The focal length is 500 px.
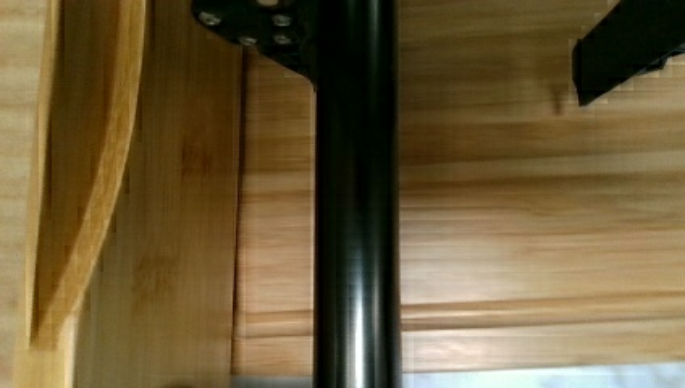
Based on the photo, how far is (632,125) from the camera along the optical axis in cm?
19.7

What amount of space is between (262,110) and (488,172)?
3.77 inches

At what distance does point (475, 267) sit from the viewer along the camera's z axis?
0.195 meters

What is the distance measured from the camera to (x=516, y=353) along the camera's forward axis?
0.190 metres

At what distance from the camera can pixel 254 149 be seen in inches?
8.10

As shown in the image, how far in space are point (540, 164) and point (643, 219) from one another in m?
0.043

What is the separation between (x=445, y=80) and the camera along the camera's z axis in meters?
0.205

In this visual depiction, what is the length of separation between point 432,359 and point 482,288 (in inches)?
1.32

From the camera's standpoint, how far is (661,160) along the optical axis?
19.4 centimetres

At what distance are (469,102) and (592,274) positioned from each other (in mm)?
82

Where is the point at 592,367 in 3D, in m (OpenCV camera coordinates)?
(0.092, 0.068, 0.189)

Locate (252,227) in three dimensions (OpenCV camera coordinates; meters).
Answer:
(-0.039, 0.016, 0.202)

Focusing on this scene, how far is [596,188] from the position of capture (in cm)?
19.5

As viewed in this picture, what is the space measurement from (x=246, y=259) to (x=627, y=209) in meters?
0.150

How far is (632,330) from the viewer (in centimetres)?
18.7

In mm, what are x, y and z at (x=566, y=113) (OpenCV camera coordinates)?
(86, -30, 200)

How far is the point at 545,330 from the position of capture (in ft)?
0.623

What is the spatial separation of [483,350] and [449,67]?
4.46 inches
